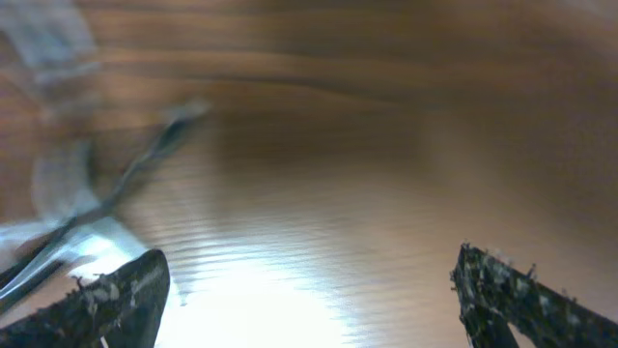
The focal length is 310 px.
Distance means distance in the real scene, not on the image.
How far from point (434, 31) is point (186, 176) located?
147mm

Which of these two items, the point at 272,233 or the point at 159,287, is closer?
the point at 159,287

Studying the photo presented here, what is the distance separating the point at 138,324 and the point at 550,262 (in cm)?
19.5

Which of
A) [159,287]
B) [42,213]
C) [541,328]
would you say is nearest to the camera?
[541,328]

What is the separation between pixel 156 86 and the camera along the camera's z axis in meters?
0.154

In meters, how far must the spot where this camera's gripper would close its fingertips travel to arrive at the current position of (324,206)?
0.067

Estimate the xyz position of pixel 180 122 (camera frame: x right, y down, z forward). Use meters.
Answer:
(-0.062, -0.025, 0.155)

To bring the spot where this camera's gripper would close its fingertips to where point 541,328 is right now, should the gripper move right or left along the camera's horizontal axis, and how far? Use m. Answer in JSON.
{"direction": "right", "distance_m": 0.046}

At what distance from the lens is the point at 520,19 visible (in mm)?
165

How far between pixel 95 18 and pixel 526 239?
0.248m

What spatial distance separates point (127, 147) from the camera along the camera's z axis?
0.153 m

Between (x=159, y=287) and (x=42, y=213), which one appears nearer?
(x=159, y=287)

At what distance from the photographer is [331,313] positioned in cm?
15.9

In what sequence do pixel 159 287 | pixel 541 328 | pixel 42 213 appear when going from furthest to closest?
pixel 42 213 → pixel 159 287 → pixel 541 328

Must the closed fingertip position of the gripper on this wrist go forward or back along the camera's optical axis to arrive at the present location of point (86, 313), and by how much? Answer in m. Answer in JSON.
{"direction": "back", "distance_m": 0.031}

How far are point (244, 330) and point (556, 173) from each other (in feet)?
0.602

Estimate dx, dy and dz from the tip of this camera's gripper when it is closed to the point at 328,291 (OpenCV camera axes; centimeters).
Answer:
(1.2, 2.6, 6.4)

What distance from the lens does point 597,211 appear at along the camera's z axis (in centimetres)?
16.8

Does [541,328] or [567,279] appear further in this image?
[567,279]

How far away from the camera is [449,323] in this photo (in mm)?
163

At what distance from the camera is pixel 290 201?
15.8 cm

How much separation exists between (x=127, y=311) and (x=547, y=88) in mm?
210

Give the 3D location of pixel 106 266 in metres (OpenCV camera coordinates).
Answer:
(-0.097, 0.046, 0.152)

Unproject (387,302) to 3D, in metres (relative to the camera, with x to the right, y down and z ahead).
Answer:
(0.042, 0.067, 0.161)

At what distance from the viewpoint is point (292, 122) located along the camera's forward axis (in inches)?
6.22

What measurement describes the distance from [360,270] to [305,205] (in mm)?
44

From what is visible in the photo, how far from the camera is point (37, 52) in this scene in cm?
15.0
